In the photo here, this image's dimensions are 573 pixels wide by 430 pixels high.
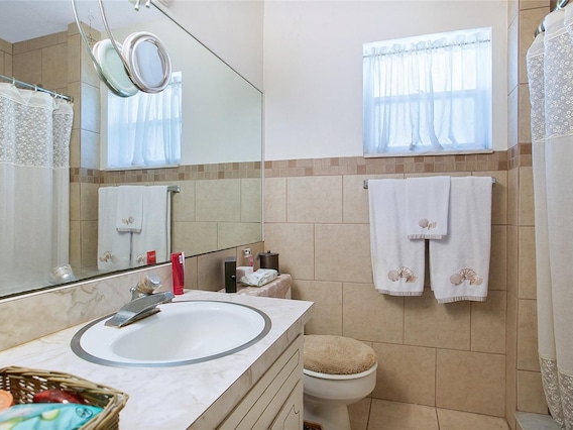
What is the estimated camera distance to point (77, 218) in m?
0.91

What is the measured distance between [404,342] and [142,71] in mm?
1792

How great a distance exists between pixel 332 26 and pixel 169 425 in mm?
2075

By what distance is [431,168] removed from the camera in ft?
5.81

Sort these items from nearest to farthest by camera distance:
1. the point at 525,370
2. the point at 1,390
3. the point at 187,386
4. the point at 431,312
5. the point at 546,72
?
the point at 1,390
the point at 187,386
the point at 546,72
the point at 525,370
the point at 431,312

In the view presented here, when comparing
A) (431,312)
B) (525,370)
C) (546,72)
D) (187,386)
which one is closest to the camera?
(187,386)

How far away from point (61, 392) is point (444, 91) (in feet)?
6.49

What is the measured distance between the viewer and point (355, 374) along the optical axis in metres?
1.41

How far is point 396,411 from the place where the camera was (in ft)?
5.83

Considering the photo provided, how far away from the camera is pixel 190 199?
146 cm

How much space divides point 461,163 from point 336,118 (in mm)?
722

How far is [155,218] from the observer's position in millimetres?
1231

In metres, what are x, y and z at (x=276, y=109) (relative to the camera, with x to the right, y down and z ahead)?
(-0.06, -0.66, 2.06)

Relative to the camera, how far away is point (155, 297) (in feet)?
3.13

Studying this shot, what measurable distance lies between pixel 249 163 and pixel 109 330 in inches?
51.1

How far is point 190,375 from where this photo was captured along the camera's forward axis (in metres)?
0.60

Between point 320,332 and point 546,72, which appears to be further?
point 320,332

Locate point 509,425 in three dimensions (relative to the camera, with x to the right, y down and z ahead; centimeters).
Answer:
(110, 104, 162)

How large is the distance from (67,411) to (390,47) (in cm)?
206

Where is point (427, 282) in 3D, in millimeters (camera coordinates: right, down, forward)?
(766, 365, 1788)

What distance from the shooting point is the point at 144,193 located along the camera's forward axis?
1.18 metres

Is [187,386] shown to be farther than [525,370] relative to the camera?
No
